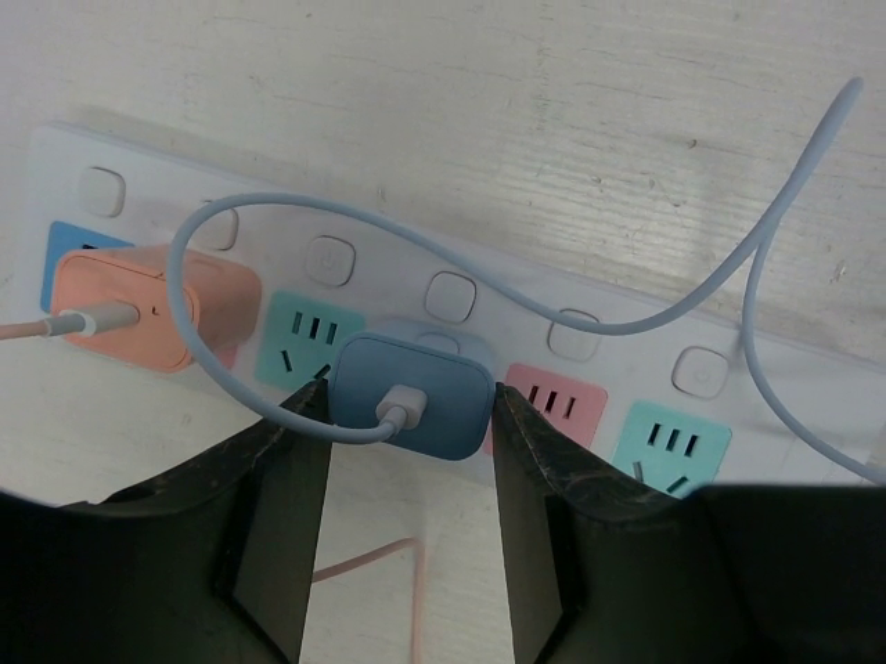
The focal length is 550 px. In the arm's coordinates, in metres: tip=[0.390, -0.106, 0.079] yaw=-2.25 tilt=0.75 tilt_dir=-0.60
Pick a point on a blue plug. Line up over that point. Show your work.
Blue plug: at (429, 376)
Going straight down, the gripper lands at: (413, 398)
Offset right in the image ≈ 0.006 m
Offset up in the image ≈ 0.009 m
Image right, in the arm's axes = (cos(yaw), sin(yaw)) = (cos(-2.25), sin(-2.25)) = (-0.628, -0.778)
Image up, in the arm's axes = (-sin(yaw), cos(yaw)) = (0.778, -0.628)
Move = offset right × image right + offset up × image up = 0.006 × (-0.628, -0.778) + 0.009 × (0.778, -0.628) = (0.003, -0.010) m
New position = tip + move = (0.390, -0.106) + (0.003, -0.010) = (0.393, -0.116) m
Distance to move = √(0.003² + (-0.010)²) = 0.010 m
Lined up before moving (within 0.02 m)? 0.010 < 0.02, so yes
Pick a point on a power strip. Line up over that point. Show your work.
Power strip: at (511, 310)
Going straight down, the gripper lands at: (413, 398)
Offset right in the image ≈ 0.029 m
Offset up in the image ≈ 0.022 m
Image right, in the arm's axes = (cos(yaw), sin(yaw)) = (cos(-2.25), sin(-2.25)) = (-0.628, -0.778)
Image up, in the arm's axes = (-sin(yaw), cos(yaw)) = (0.778, -0.628)
Move = offset right × image right + offset up × image up = 0.029 × (-0.628, -0.778) + 0.022 × (0.778, -0.628) = (-0.001, -0.036) m
New position = tip + move = (0.390, -0.106) + (-0.001, -0.036) = (0.389, -0.142) m
Distance to move = √((-0.001)² + (-0.036)²) = 0.036 m
Lined up before moving (within 0.02 m)? 0.036 ≥ 0.02, so no
